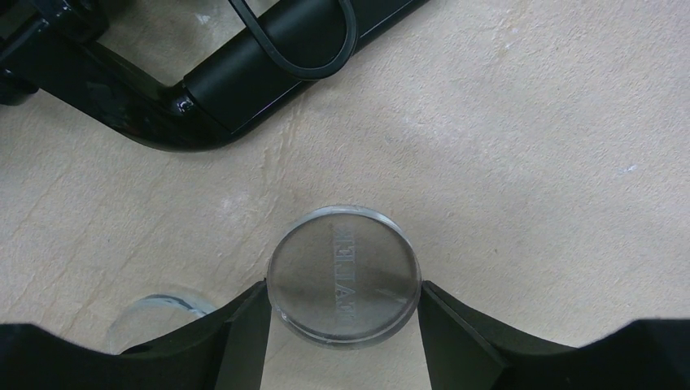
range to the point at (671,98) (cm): 13.4
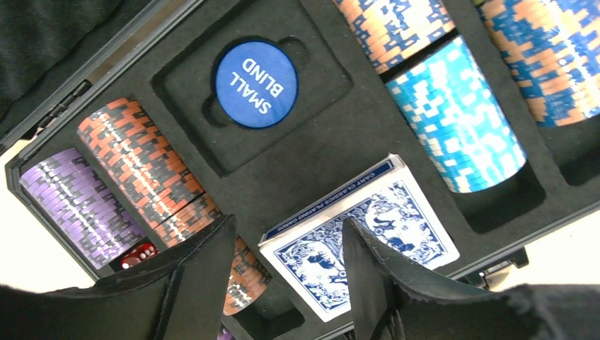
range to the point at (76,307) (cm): 4.3
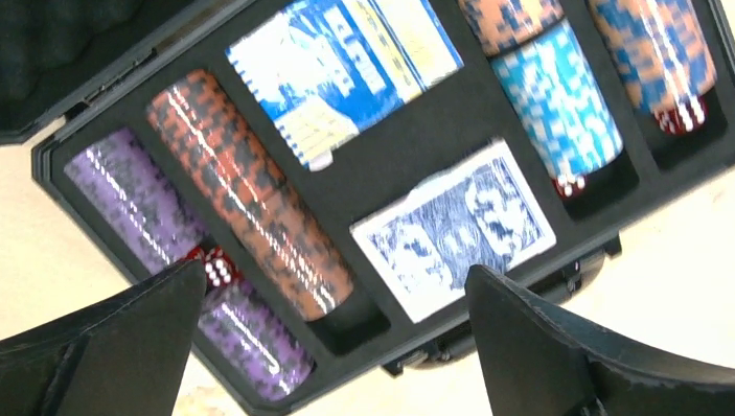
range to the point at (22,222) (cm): 28.7
